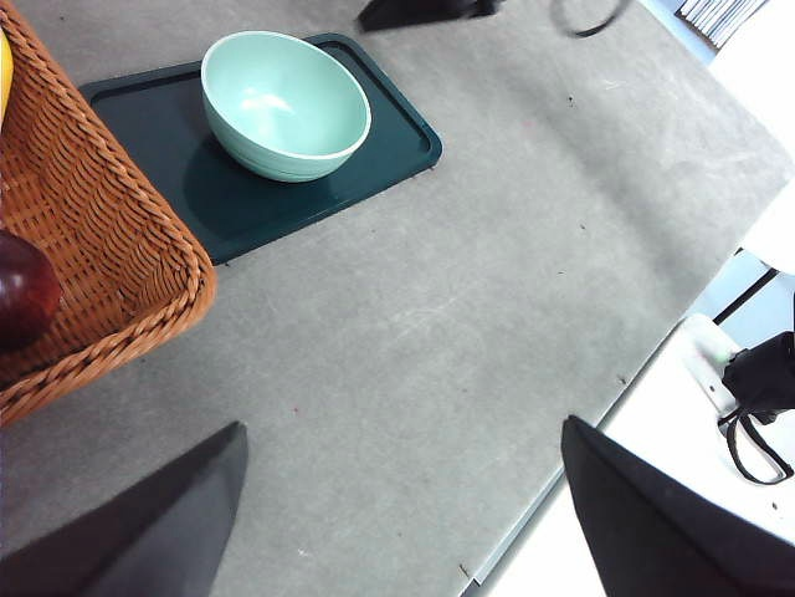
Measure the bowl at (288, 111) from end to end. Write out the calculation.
Actual size ~ 12.1 cm
Edge pixels: (218, 41), (341, 164)
Apparent size = sqrt((341 - 218)**2 + (164 - 41)**2) = 174 px
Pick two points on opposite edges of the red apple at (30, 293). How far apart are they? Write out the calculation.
Actual size ~ 4.8 cm
Edge pixels: (30, 244), (30, 342)
Apparent size = 342 - 244 = 98 px
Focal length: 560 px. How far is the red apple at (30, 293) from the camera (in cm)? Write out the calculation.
Depth = focal length * actual size / apparent size = 560 * 4.8 / 98 = 27.4 cm
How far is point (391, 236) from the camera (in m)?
0.453
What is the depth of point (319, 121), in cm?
45.5
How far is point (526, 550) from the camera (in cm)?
36.9
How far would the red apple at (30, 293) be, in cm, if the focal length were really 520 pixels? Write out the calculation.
Depth = focal length * actual size / apparent size = 520 * 4.8 / 98 = 25.5 cm
